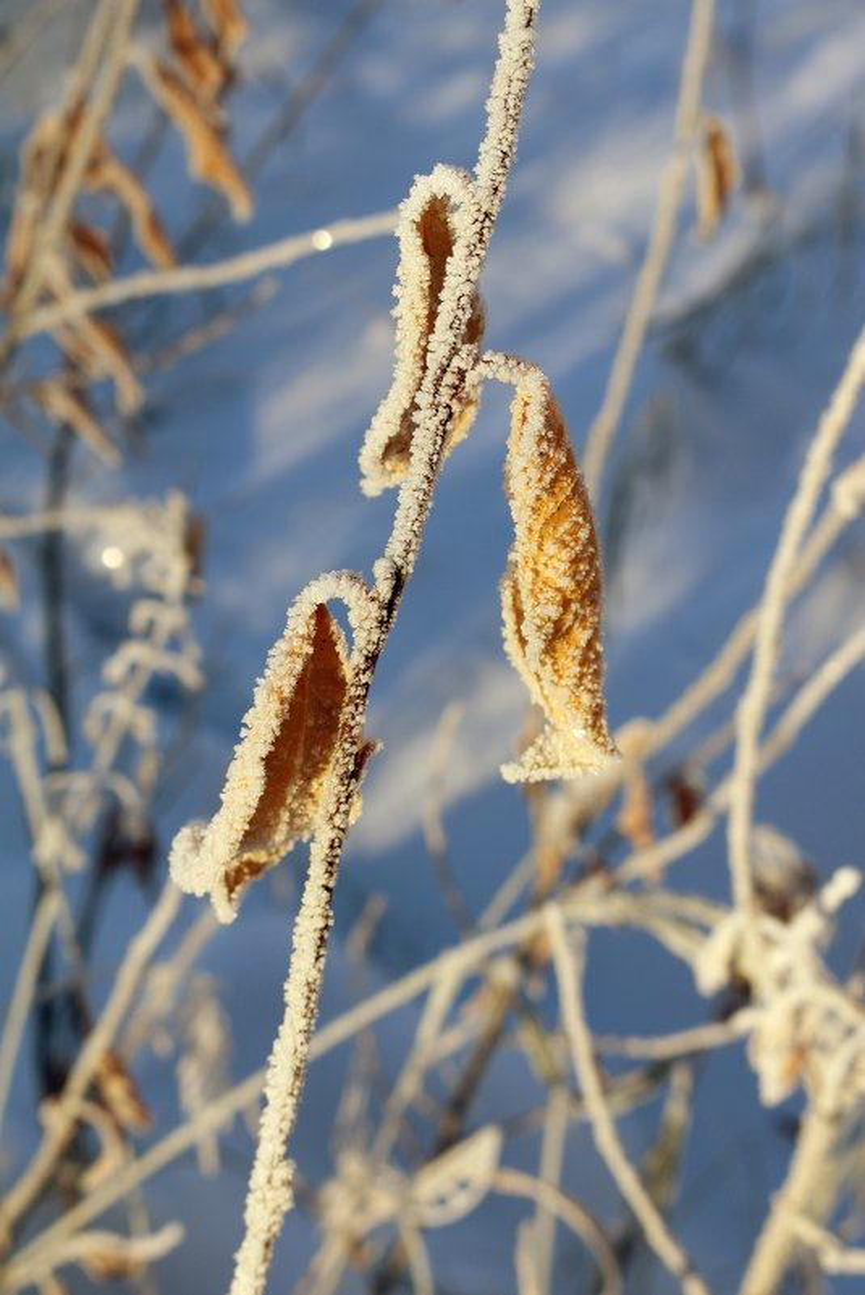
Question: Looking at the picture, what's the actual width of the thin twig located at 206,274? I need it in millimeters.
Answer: 3 millimeters

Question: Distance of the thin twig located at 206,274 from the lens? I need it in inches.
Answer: 10.8 inches

